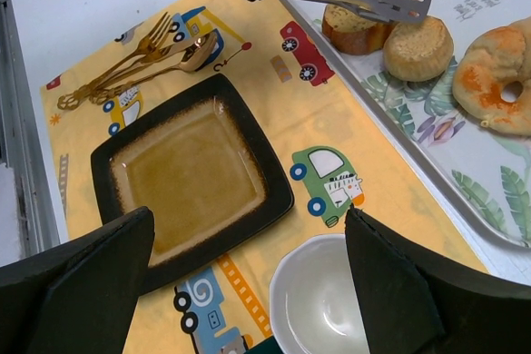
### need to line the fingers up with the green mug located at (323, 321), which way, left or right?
right

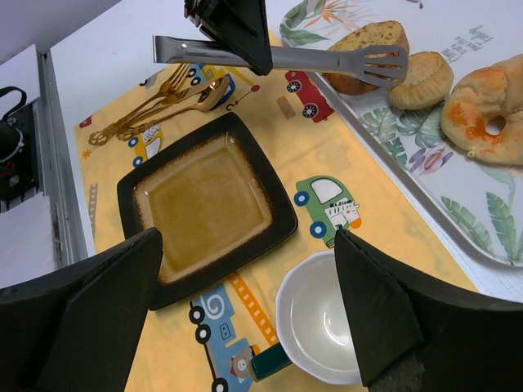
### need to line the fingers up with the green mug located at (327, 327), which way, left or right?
right

